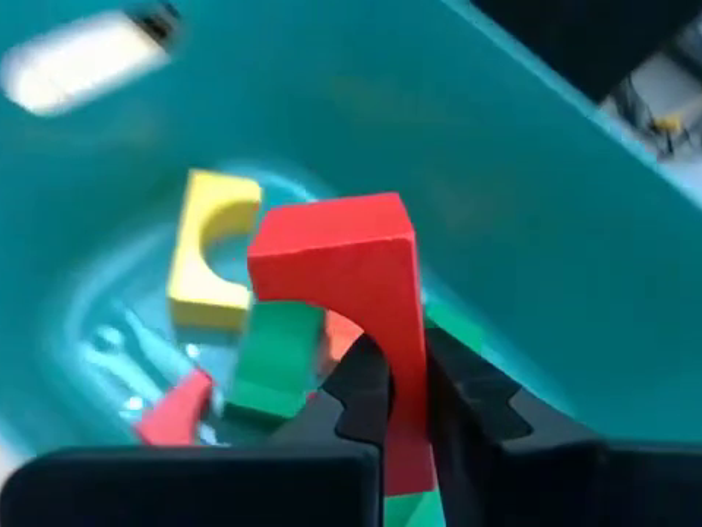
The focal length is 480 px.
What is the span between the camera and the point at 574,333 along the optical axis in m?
0.214

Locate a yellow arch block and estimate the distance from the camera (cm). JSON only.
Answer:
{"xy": [189, 261], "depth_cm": 19.1}

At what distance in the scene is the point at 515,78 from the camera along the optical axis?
0.168 m

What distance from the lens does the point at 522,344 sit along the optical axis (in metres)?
0.234

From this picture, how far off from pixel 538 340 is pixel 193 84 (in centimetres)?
19.3

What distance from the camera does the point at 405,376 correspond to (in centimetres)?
9.1

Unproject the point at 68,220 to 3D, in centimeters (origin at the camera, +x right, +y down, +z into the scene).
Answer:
(-10.7, -1.6, 17.9)

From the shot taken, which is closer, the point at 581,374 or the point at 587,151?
the point at 587,151

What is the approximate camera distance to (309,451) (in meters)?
0.036

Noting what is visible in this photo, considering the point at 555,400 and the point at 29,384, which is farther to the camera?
the point at 555,400

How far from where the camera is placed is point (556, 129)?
6.64 inches

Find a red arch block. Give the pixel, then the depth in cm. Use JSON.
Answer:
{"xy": [345, 271], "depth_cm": 8.3}

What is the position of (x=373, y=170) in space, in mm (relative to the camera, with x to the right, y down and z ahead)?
(11, -45, 229)

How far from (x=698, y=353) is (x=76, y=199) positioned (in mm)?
244

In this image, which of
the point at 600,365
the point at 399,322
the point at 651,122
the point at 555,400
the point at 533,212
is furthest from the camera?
the point at 651,122

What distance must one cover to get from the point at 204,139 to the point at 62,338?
103 mm

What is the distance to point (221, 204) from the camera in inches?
8.15

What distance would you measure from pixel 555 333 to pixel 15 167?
0.725ft

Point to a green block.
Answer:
[272, 363]

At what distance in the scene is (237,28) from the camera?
18.4 centimetres
